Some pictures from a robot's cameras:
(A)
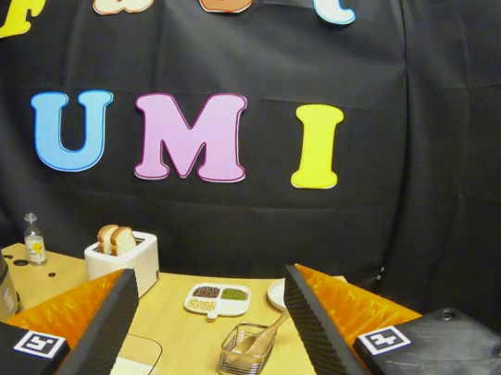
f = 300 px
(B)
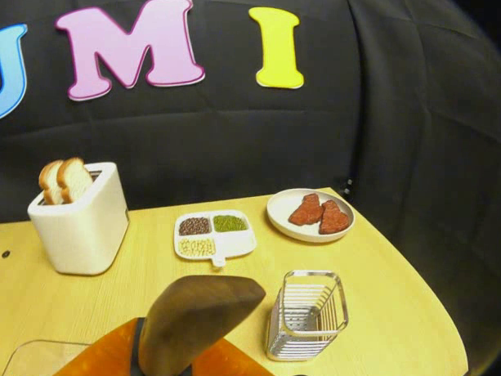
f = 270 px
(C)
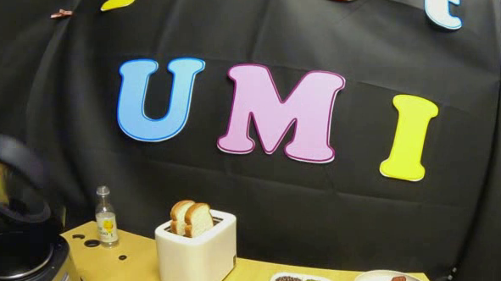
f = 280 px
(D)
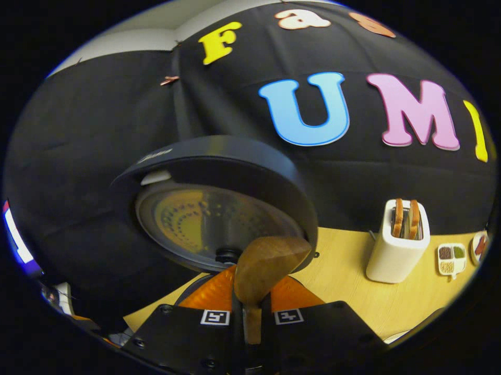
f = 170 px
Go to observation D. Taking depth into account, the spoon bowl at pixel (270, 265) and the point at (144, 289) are 113.3 cm apart.
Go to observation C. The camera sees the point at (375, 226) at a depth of 74.9 cm.
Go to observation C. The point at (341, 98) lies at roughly 77.8 cm from the camera.
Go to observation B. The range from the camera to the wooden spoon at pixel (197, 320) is 6.3 cm.
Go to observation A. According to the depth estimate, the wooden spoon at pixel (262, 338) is 43.2 cm from the camera.
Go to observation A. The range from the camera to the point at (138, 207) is 90.5 cm.
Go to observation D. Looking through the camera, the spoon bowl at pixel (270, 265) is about 7.9 cm away.
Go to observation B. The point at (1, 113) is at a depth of 41.1 cm.
